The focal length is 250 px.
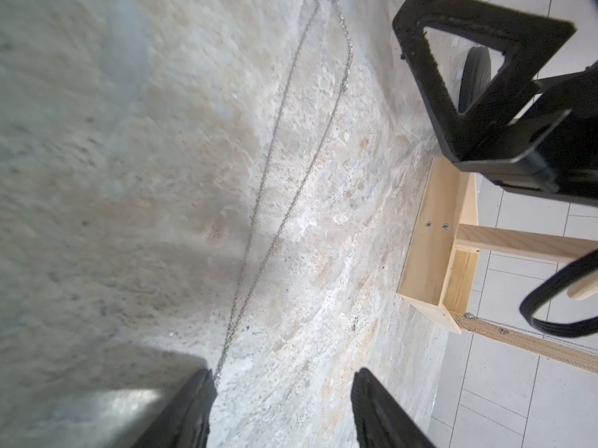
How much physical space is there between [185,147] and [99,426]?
0.265ft

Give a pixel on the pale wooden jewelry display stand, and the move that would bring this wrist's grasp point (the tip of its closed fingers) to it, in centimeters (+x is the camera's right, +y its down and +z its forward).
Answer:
(435, 232), offset (14.4, -4.6, 17.1)

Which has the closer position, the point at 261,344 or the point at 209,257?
the point at 209,257

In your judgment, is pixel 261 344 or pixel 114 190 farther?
pixel 261 344

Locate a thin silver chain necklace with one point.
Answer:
(262, 187)

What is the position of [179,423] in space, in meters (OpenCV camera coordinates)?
(-0.032, 0.050, 0.063)

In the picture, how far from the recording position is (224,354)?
0.10 metres

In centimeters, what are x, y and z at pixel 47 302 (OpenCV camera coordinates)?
(-6.0, 1.7, 5.5)

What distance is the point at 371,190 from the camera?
0.600 feet

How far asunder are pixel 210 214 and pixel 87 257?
0.04 metres

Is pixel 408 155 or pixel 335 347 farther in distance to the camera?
pixel 408 155

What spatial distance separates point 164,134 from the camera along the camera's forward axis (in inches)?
2.83

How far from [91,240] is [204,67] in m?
0.06

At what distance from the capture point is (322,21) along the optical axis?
4.68 inches

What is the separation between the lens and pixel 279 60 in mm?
102

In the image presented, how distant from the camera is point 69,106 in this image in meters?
0.06

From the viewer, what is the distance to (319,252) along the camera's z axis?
0.467 ft

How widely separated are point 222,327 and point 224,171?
56mm

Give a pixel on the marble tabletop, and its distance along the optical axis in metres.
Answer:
(90,194), 0.060 metres

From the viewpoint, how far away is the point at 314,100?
0.12 m
